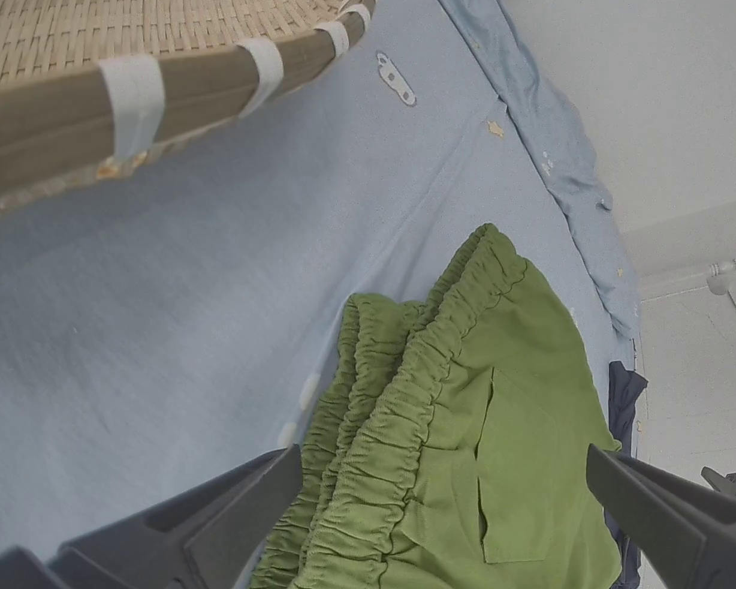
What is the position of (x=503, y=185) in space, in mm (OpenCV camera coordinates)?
(152, -129, 323)

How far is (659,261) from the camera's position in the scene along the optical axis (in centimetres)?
109.4

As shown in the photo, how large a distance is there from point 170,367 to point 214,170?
0.251 ft

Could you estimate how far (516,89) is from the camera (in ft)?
1.35

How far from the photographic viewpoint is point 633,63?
820mm

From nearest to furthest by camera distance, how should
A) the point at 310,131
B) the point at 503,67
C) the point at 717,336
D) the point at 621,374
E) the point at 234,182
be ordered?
the point at 234,182 → the point at 310,131 → the point at 503,67 → the point at 621,374 → the point at 717,336

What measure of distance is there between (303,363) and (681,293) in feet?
4.87

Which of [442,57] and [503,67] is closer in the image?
[442,57]

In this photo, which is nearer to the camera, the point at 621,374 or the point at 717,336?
the point at 621,374

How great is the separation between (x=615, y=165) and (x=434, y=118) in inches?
61.64

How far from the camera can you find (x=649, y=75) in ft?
2.65

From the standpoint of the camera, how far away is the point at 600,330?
21.37 inches

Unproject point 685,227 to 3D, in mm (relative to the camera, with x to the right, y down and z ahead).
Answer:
(1625, -378, 1062)

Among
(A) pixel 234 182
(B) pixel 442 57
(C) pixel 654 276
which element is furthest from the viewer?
(C) pixel 654 276

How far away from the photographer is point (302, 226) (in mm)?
142

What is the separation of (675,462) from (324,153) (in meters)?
1.18

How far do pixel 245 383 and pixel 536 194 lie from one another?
1.519 feet

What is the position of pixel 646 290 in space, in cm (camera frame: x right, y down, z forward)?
(119.9, -2.5, 100.0)

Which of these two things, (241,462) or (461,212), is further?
(461,212)

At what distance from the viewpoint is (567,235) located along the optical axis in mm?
500

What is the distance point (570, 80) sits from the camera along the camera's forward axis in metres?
1.02

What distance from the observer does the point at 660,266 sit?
107.5 centimetres

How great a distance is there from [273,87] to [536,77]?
0.57 m
